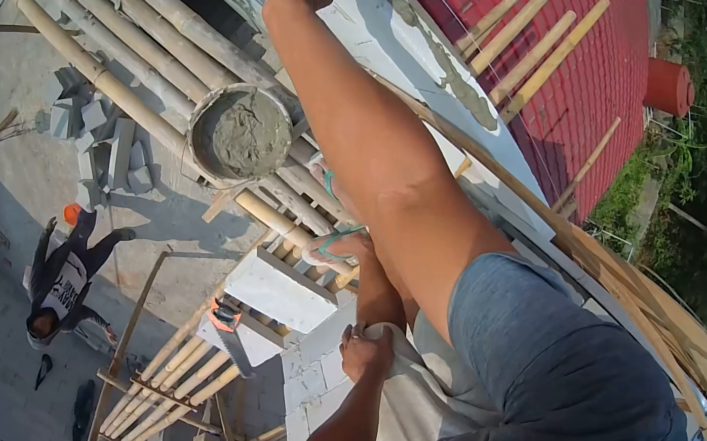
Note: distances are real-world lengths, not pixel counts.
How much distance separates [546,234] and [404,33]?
2.262ft

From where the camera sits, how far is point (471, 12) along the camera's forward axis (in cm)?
137.5

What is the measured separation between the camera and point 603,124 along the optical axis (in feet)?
8.601

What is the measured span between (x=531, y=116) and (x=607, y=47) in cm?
132.6

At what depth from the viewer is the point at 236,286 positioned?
3.264 ft

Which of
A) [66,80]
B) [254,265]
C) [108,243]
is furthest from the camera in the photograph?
[108,243]

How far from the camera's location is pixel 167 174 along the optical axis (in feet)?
7.295

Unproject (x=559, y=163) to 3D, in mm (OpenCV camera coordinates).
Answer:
(2125, -555, 2667)

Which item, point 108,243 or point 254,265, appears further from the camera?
point 108,243

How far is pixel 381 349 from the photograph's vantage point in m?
0.570

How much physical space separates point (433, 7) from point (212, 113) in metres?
1.309

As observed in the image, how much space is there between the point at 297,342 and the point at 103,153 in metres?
2.017

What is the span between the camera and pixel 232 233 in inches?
102.55

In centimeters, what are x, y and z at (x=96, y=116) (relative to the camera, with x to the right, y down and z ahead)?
(-167.5, -64.6, 143.0)

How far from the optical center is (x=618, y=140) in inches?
121.47

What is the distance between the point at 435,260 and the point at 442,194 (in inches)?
2.34

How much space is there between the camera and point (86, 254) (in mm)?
1639

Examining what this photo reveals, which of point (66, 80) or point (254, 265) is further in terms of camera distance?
point (66, 80)

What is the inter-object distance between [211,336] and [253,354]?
0.620 ft

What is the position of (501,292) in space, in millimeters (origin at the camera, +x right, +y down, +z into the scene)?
(90, 44, 171)

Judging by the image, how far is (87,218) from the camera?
1682 millimetres

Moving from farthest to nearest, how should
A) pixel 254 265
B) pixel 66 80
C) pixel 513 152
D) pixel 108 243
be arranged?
1. pixel 108 243
2. pixel 66 80
3. pixel 254 265
4. pixel 513 152
